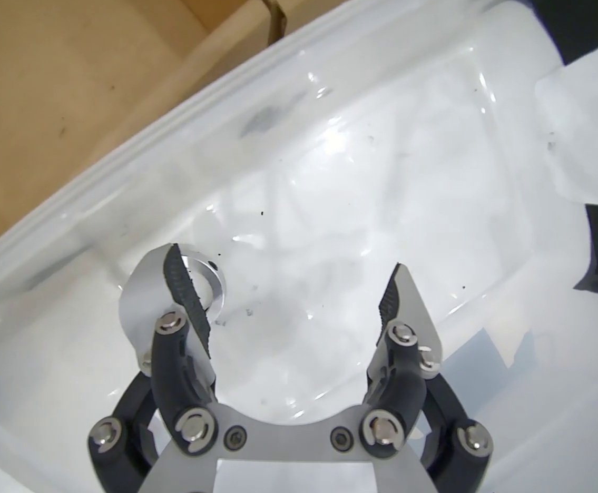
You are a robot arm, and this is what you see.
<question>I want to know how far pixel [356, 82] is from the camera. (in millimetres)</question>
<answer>140 millimetres, roughly.</answer>
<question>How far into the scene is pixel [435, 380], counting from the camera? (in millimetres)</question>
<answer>The camera is 78 millimetres from pixel [435, 380].</answer>
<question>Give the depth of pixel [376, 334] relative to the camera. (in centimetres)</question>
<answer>18.6 centimetres.</answer>
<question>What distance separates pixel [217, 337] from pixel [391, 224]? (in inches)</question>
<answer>~5.4 inches</answer>
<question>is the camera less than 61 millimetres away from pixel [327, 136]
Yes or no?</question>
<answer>No</answer>
